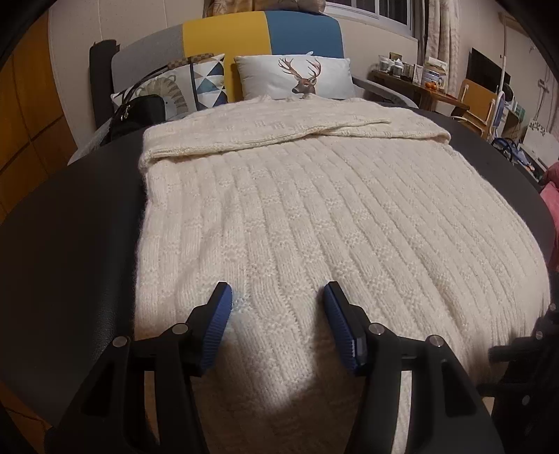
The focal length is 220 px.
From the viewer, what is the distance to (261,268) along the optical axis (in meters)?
0.13

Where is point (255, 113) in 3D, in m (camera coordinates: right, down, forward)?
(-0.028, -0.172, 0.273)

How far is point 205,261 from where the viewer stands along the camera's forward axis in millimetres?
129

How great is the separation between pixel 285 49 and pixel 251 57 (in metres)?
0.19

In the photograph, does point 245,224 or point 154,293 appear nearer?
point 154,293

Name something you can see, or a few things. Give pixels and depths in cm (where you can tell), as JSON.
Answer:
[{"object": "deer pillow", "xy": [297, 77], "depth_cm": 68.9}, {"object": "dark round table", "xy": [70, 238]}, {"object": "cream ribbed knit sweater", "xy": [314, 209], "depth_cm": 15.8}, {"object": "cluttered shelf", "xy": [412, 75], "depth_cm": 83.6}, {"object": "sleeve", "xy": [279, 134], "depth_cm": 23.4}, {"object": "patterned pillow", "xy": [206, 80], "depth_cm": 63.4}]

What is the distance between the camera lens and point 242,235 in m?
0.14

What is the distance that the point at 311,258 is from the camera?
0.13 metres

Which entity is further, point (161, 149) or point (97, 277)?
point (161, 149)

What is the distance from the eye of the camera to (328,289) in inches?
4.18

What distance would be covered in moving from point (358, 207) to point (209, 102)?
2.572ft

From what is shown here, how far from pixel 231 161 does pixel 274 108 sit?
0.14 metres

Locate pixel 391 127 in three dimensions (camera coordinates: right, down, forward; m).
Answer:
(0.184, -0.168, 0.275)

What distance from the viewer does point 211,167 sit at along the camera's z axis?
0.653ft

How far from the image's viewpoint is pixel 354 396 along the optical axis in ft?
0.25

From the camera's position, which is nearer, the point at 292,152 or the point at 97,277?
the point at 97,277

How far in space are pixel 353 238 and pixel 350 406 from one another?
10.6 centimetres

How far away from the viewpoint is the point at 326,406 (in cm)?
7.5
